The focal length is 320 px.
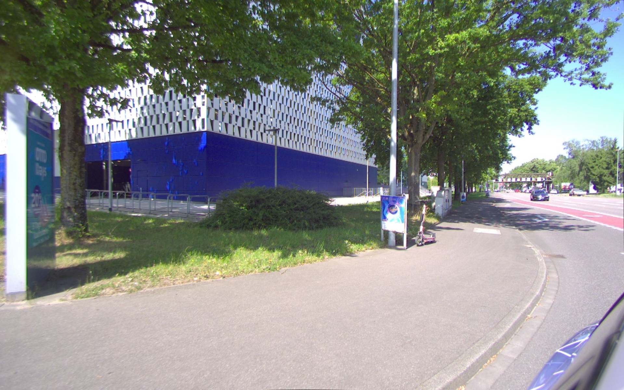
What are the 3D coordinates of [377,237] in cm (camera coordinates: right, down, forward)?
(188, 119, 872)

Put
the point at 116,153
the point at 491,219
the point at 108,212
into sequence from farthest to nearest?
the point at 116,153, the point at 491,219, the point at 108,212

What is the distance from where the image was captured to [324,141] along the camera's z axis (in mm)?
38039

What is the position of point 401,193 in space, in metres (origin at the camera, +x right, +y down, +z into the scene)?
(2.45, 0.05, 8.44)

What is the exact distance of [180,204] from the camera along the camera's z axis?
66.8ft

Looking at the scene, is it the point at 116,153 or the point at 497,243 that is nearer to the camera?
the point at 497,243

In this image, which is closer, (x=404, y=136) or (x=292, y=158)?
(x=404, y=136)

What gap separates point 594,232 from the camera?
38.4 ft

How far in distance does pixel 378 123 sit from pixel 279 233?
657 centimetres

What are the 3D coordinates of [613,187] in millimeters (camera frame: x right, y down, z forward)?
(75318, -923, 79459)

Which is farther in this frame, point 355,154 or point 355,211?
point 355,154

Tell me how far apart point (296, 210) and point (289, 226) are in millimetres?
665

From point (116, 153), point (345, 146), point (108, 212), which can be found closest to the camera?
point (108, 212)

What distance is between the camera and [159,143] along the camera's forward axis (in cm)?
2405

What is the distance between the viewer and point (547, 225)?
47.2 ft

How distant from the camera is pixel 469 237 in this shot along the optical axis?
1000 centimetres

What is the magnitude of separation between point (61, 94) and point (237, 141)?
17.8 meters

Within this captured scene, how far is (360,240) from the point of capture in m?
8.07

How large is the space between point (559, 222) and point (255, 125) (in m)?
20.8

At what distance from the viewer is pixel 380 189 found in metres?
54.4

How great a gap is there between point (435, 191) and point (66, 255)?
18.2 metres

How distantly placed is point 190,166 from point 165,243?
52.0 feet

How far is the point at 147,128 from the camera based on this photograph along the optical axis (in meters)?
24.6
